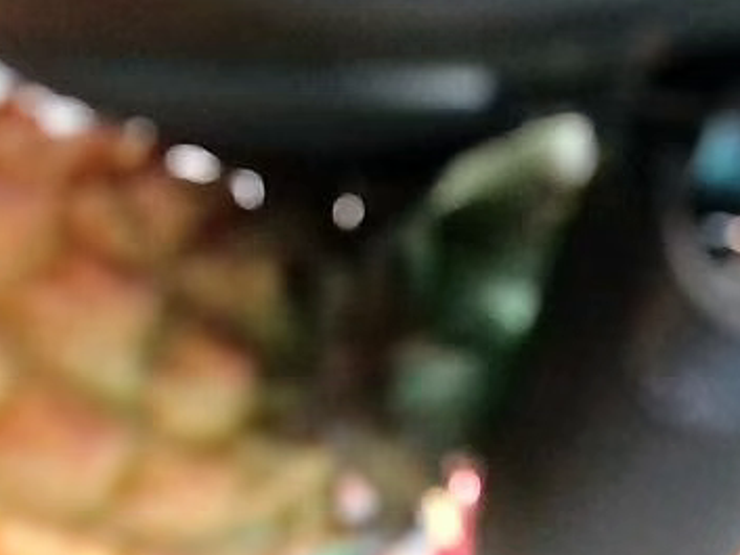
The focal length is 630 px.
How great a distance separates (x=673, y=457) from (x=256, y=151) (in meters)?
0.057

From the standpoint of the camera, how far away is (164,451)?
0.083m

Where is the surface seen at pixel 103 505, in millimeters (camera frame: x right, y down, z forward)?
(-33, 29, 81)

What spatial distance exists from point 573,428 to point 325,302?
0.125 ft

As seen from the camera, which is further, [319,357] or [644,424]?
[319,357]

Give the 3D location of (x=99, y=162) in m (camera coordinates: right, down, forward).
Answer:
(-0.034, -0.014, 0.090)

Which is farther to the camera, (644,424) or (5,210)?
(5,210)

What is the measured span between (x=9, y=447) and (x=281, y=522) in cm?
3.4

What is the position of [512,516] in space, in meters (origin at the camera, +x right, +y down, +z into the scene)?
(0.018, 0.031, 0.077)

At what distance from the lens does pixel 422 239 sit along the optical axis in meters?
0.088

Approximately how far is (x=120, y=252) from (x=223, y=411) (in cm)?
2.4

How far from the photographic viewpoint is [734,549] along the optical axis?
0.067 metres

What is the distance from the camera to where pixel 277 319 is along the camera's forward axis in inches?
3.47

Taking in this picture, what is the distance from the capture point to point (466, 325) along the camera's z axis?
8.3 centimetres

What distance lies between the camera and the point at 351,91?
6.4cm

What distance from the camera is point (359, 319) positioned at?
0.088 metres

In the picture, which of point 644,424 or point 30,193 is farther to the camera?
point 30,193

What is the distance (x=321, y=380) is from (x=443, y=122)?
0.038 metres

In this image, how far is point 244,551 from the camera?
8.7 centimetres

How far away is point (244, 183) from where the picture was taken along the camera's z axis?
92 mm
